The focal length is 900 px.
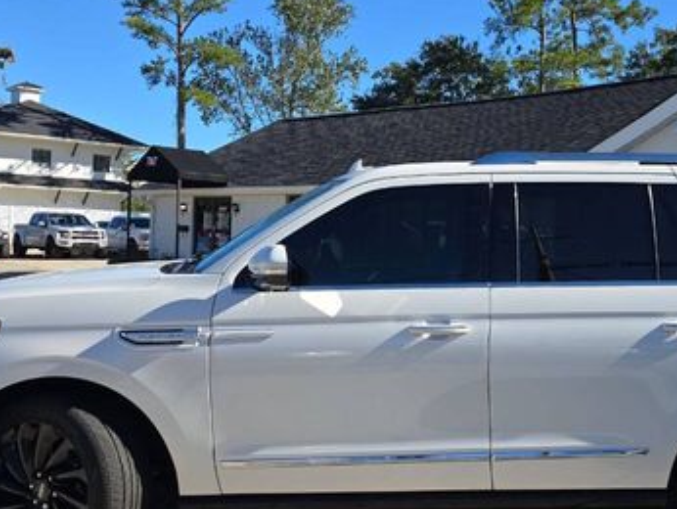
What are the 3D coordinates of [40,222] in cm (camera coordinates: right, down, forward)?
(-1204, -134, 3830)

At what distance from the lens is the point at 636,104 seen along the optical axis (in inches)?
744

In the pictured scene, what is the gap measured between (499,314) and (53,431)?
206 centimetres

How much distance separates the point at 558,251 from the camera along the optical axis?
13.6 ft

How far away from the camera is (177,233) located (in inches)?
1126

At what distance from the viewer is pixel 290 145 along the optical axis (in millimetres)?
28635

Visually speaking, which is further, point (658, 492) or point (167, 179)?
point (167, 179)

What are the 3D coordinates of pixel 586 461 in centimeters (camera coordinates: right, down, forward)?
(112, 94, 400)

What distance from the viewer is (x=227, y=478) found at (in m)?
4.12

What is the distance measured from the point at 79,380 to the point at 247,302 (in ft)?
2.77

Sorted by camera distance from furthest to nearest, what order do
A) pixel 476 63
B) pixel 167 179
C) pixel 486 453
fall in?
pixel 476 63 > pixel 167 179 > pixel 486 453

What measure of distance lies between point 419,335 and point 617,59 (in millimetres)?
37086

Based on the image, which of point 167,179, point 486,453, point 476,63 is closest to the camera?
point 486,453

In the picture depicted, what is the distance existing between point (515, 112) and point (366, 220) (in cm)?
1887

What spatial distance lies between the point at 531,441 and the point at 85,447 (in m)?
1.97

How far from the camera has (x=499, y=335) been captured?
3993 mm

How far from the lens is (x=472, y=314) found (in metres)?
4.02

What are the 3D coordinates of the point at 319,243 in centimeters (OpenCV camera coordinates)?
(-8, -5, 424)

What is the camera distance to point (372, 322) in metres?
4.03

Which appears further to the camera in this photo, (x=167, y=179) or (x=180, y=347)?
(x=167, y=179)

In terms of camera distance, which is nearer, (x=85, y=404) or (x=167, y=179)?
(x=85, y=404)

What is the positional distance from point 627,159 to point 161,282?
234cm

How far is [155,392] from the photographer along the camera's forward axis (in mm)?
4109
